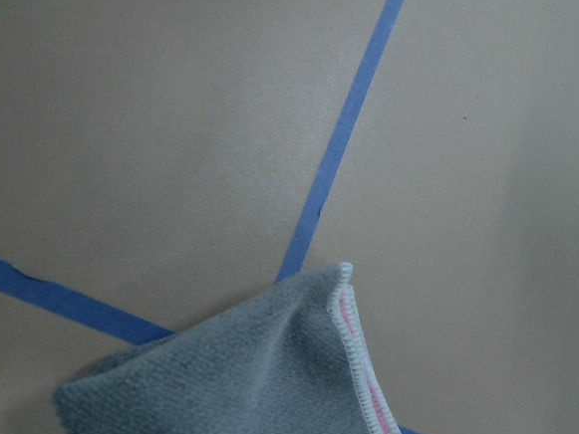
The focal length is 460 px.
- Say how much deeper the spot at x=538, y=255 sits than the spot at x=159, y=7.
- ~102 mm
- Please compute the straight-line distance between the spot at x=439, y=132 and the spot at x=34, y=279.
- ~224 mm
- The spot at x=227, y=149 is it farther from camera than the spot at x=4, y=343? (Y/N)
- Y
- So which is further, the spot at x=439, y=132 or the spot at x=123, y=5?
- The spot at x=439, y=132
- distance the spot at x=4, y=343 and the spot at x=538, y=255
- ~303 mm
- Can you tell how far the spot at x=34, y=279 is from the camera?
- ~170 mm
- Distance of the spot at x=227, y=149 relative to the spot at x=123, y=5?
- ~74 mm
